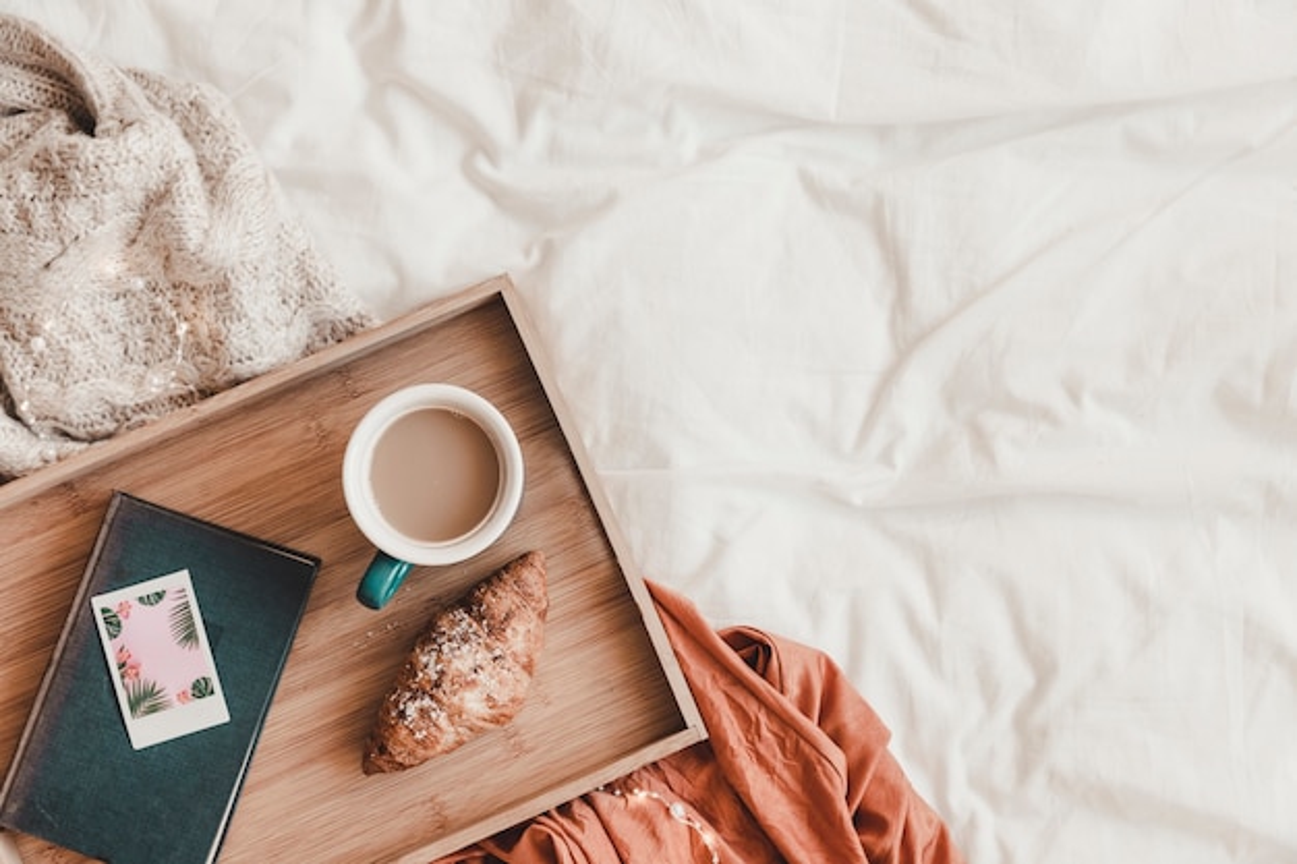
In person, which is bigger, the croissant or the floral postcard?
[A] the croissant
[B] the floral postcard
Answer:
A
From this photo, how wide is the white ceramic mug?
[A] 2.0 centimeters
[B] 19.8 centimeters
[C] 9.3 centimeters
[D] 4.4 centimeters
Answer:
C
Compared to 10 centimeters, is the croissant wider?
[A] Yes
[B] No
Answer:
B
gripper aperture needed for the floral postcard?
[A] 30.7 centimeters
[B] 17.2 centimeters
[C] 9.6 centimeters
[D] 5.4 centimeters
Answer:
D
how far is the floral postcard seen at (160, 659) from the white ceramic mug seen at (429, 481) in real life
[A] 52.8 centimeters
[B] 9.5 centimeters
[C] 16.9 centimeters
[D] 29.8 centimeters
Answer:
C
Distance of the croissant from the lens?
[A] 43.5 centimeters
[B] 91.4 centimeters
Answer:
B
